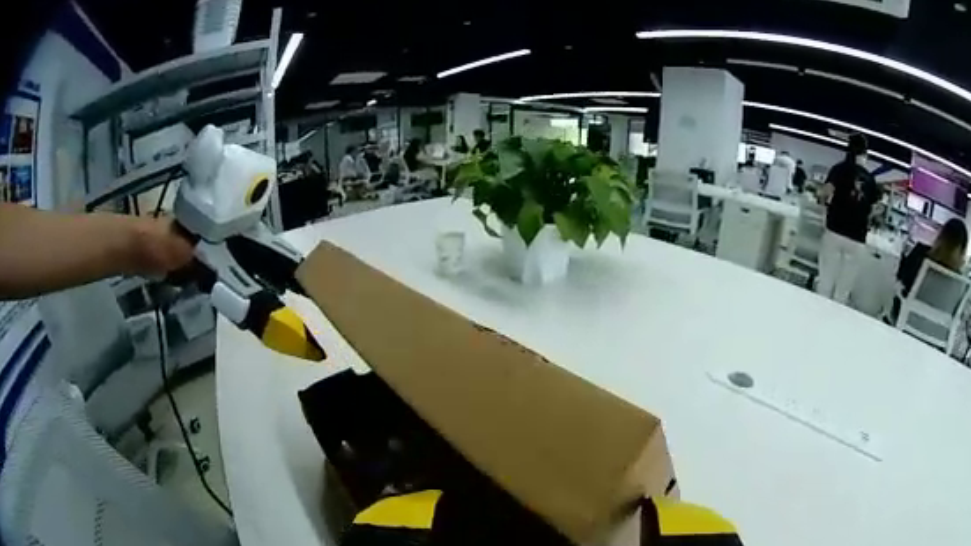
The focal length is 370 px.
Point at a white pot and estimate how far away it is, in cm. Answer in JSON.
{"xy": [534, 265], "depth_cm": 73.7}
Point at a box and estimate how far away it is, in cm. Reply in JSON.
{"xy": [570, 451], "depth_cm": 10.7}
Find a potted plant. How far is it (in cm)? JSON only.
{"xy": [557, 196], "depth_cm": 63.4}
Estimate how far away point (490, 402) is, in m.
0.12
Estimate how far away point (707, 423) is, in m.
0.40
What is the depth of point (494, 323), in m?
0.61
